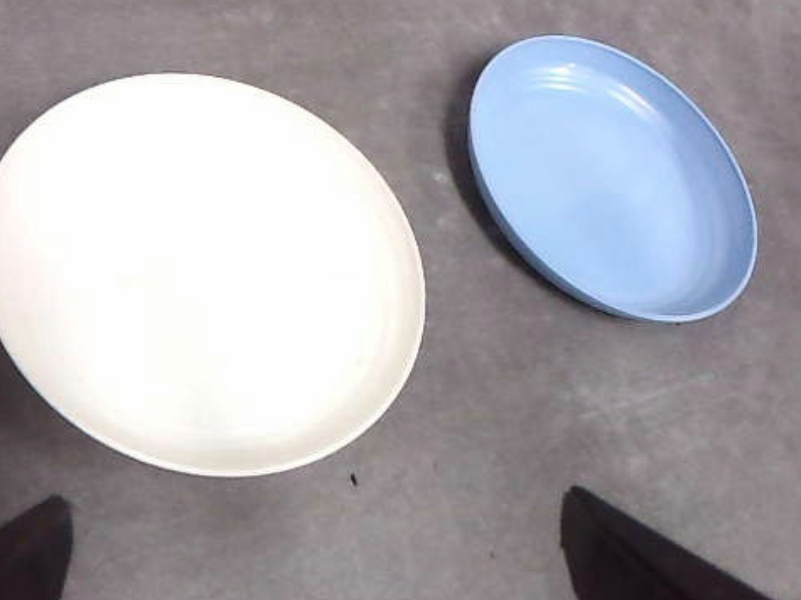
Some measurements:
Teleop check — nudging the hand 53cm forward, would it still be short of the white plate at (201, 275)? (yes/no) no
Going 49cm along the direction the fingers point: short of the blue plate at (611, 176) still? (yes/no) no
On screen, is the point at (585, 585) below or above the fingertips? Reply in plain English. The point at (585, 585) appears below the fingertips in the photo.
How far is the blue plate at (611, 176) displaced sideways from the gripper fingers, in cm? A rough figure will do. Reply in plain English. That's 18cm to the right.
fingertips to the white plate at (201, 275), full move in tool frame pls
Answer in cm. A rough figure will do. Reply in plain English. The gripper should go 6cm to the left, 3cm down and 25cm forward.
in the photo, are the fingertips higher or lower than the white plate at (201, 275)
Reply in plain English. The fingertips are lower in the photo.
